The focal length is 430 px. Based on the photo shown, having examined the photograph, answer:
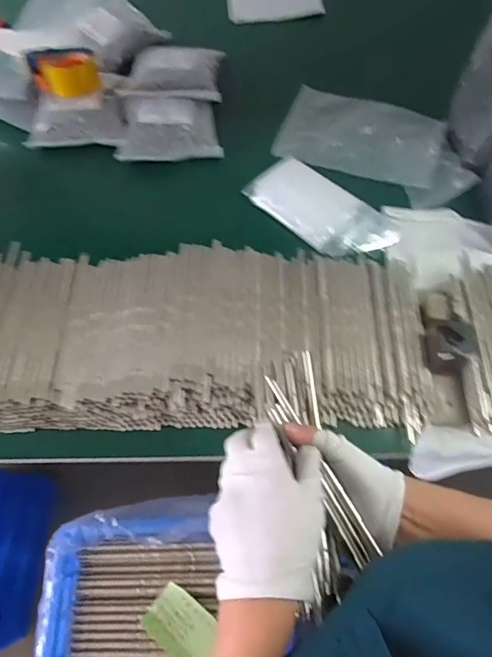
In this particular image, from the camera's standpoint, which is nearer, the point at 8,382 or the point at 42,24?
the point at 8,382

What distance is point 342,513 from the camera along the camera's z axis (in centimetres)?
37.2

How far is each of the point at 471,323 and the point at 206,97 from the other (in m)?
0.620

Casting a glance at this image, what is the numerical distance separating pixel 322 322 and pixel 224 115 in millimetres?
682

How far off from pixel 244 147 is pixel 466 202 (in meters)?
0.426

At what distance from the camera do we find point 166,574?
582 millimetres

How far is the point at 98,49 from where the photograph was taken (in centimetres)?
87.8

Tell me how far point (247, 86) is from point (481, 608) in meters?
1.074

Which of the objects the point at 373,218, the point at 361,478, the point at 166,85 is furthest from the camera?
the point at 166,85

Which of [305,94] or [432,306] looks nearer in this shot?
[432,306]

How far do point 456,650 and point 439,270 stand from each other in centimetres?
57.4

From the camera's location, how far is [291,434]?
37.4 centimetres

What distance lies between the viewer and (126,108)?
81.0cm

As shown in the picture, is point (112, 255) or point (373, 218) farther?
point (373, 218)

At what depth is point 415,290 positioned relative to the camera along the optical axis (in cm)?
67.9

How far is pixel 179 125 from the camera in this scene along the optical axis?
79.1 centimetres

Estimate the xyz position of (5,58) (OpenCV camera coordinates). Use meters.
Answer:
(-0.469, -0.526, 0.847)

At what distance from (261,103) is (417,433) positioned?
0.838 metres

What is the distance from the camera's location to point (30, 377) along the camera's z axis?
57.3 centimetres

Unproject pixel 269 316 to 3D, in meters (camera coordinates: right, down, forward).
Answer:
(0.033, -0.018, 0.614)

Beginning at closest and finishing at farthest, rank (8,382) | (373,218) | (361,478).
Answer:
(361,478) → (8,382) → (373,218)

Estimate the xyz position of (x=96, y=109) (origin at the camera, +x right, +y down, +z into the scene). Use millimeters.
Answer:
(-280, -409, 812)

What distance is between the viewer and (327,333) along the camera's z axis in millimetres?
617
